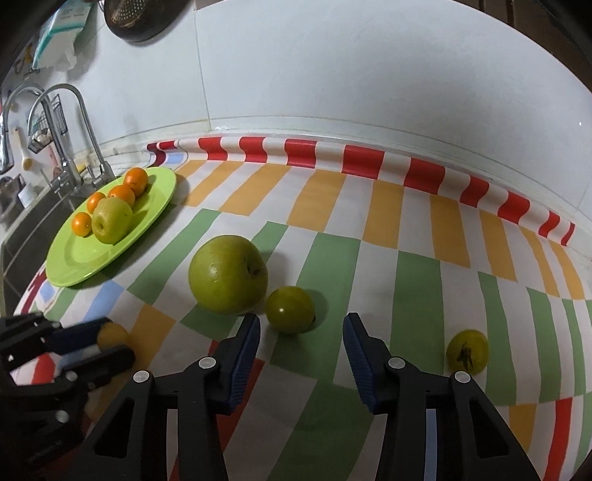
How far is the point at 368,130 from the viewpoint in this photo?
0.24 m

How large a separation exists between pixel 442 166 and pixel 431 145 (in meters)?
0.03

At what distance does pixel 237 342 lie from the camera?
0.09m

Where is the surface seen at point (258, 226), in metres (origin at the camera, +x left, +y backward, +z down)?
(0.034, -0.207, -0.012)

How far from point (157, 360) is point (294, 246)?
136mm

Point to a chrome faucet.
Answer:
[88,122]

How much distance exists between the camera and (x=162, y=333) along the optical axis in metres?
0.13

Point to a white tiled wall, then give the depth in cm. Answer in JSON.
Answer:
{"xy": [334, 72], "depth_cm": 20.9}

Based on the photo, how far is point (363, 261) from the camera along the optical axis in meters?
0.17

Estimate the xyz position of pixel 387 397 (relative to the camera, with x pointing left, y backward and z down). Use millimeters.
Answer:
(-31, -60, 52)

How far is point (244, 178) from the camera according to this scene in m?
0.27

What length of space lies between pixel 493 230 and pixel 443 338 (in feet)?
0.54

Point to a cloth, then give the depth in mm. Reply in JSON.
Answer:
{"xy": [419, 283], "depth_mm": 155}

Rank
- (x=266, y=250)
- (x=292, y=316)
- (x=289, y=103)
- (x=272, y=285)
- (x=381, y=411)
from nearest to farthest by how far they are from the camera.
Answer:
(x=381, y=411) < (x=292, y=316) < (x=272, y=285) < (x=266, y=250) < (x=289, y=103)

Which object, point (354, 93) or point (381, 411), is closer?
point (381, 411)

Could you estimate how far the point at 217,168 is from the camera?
0.991 feet

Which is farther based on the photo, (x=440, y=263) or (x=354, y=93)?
(x=354, y=93)

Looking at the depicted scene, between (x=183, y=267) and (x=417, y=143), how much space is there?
0.28m

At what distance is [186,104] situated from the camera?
0.29m

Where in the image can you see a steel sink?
[29,222]

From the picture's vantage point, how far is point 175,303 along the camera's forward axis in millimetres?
151
